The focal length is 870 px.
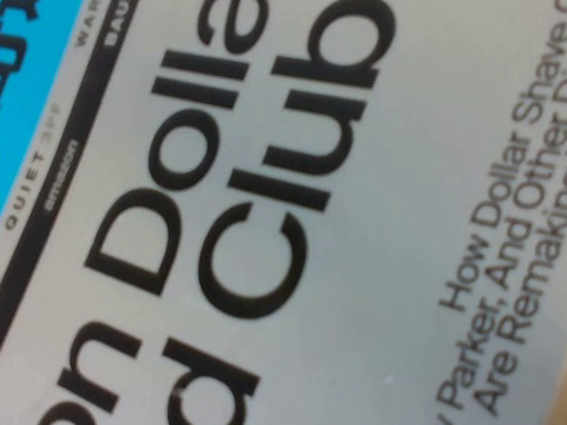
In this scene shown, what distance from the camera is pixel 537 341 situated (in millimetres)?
119

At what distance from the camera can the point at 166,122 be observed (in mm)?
169

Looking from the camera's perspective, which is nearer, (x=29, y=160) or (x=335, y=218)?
(x=335, y=218)

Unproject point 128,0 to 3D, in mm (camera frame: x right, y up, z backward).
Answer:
(-32, 43, -183)

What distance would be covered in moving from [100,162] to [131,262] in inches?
0.93

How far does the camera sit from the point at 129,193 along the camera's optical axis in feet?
0.55

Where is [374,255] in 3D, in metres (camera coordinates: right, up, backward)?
(0.014, -0.007, -0.136)

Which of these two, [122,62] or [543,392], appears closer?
[543,392]

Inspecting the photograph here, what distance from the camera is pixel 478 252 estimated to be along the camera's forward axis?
127 mm

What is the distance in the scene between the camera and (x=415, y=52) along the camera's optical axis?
14.2 cm

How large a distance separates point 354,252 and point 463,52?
3.5 centimetres

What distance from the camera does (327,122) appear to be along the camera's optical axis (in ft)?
0.49

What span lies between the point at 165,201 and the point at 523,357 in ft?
0.24

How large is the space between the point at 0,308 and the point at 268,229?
0.07m

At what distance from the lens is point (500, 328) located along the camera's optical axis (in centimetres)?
12.2

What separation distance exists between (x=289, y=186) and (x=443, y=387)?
45 millimetres

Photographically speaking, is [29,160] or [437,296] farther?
[29,160]

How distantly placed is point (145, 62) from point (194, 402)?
0.230ft

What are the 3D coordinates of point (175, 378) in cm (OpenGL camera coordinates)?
(-1.9, -2.9, -14.9)

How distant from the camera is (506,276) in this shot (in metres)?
0.12

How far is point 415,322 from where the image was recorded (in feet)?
0.42
